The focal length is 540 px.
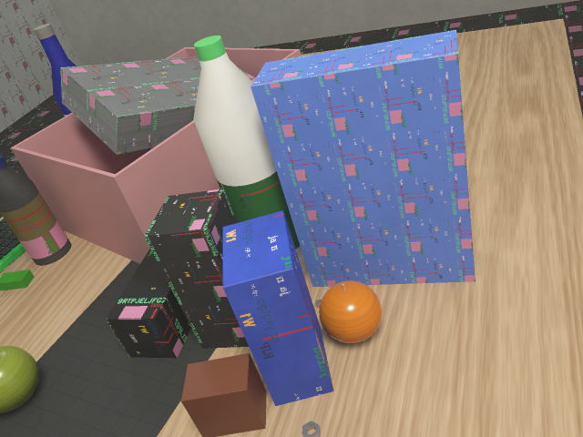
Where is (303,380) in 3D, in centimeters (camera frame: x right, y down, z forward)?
(1.2, 16.1, 54.4)

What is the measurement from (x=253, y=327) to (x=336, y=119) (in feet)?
0.711

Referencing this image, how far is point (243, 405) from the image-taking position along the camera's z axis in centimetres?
52.2

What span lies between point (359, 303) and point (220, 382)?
0.531 feet

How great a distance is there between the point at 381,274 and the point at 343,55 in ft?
0.860

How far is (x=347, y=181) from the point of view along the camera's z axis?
58.2 cm

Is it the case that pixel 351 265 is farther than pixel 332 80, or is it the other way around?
pixel 351 265

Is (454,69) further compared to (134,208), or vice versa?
(134,208)

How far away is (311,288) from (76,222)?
444 mm

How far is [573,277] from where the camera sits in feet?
1.973

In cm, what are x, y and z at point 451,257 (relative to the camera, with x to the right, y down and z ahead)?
(18.1, 4.4, 61.6)

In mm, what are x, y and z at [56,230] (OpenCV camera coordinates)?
(-383, 20, 887)

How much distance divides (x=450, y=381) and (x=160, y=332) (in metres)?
0.321

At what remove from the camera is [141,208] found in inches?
29.12

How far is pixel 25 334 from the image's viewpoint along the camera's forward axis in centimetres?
76.2

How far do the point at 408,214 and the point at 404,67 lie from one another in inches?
6.57

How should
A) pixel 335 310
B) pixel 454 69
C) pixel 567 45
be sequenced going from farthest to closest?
pixel 567 45 → pixel 335 310 → pixel 454 69

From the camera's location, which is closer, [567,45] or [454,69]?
[454,69]

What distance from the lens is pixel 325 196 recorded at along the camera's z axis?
1.969 feet

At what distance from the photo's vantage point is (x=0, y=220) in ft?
3.401

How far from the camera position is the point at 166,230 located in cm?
55.1

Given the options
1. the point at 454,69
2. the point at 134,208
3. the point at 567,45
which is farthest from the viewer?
the point at 567,45

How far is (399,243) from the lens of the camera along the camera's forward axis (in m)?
0.620
